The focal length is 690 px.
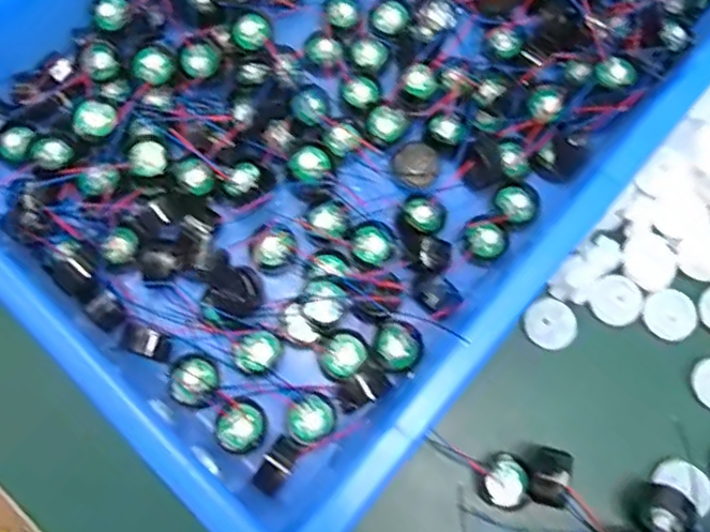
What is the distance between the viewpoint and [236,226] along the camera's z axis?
303mm

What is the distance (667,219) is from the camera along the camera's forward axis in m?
0.31

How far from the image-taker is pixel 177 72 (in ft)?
0.99

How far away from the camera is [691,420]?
0.31 m

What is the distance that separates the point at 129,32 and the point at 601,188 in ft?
0.71

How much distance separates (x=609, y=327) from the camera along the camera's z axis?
1.020ft

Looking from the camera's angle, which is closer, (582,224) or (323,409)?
(582,224)

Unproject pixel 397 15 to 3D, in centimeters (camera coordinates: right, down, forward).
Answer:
(2.1, -12.3, 32.9)

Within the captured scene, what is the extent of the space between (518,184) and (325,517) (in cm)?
16.6

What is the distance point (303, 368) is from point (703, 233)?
184 millimetres

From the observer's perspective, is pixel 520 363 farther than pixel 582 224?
Yes

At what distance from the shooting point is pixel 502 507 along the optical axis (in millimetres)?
291

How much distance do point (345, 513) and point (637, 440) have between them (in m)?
0.14

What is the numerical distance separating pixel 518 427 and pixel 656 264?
0.09 metres

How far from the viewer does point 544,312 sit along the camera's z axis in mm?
305

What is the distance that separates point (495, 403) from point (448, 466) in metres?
0.04

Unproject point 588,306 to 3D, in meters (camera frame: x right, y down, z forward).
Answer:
(0.100, 0.016, 0.309)

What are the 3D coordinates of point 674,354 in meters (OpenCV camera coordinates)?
(0.136, 0.036, 0.310)

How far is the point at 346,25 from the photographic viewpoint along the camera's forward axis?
32.9cm

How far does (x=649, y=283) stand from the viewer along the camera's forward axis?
1.019ft
